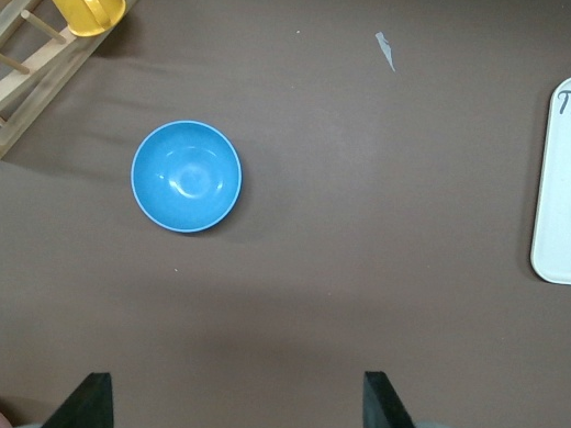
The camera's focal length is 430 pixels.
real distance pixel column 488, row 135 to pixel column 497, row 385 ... 32.9 cm
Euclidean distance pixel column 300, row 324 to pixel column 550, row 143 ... 40.0 cm
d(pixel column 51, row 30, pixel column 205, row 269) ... 34.0 cm
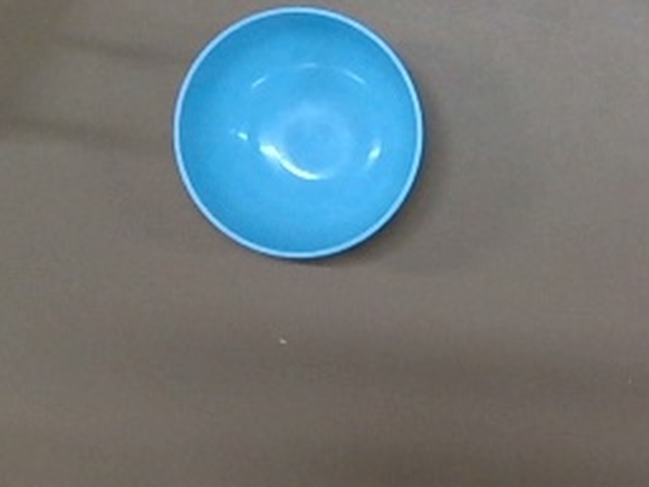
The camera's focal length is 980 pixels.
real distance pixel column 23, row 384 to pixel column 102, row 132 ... 16.0 cm
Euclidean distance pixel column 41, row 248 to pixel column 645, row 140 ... 36.5 cm
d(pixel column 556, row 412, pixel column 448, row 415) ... 6.4 cm
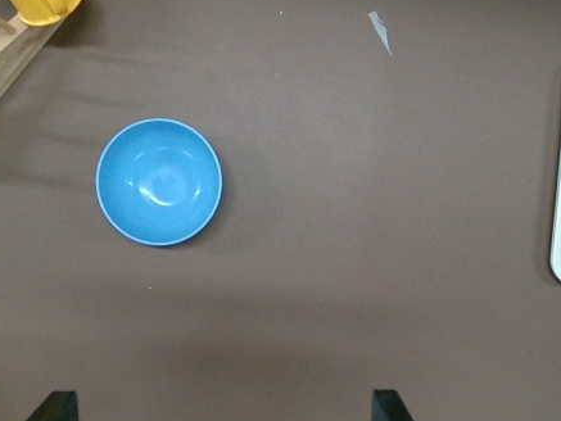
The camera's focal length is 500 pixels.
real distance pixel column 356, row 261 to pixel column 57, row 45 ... 43.0 cm
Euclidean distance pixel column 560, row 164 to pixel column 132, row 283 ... 51.2 cm
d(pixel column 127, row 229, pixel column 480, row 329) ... 41.9 cm
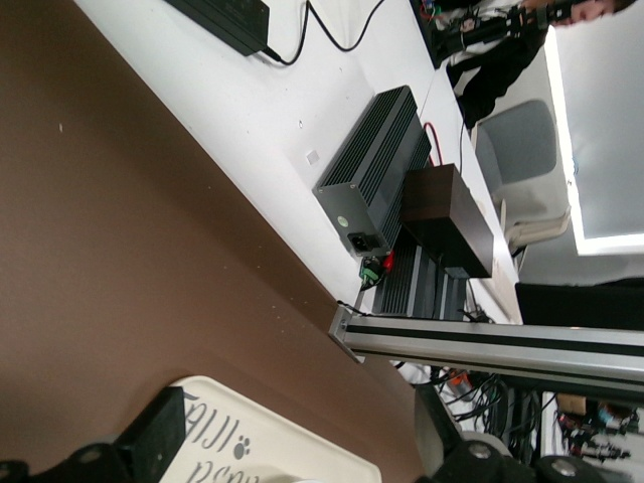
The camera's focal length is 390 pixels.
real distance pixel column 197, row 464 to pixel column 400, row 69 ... 66.7 cm
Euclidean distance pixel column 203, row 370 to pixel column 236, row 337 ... 4.2 cm
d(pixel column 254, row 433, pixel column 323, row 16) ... 49.8 cm
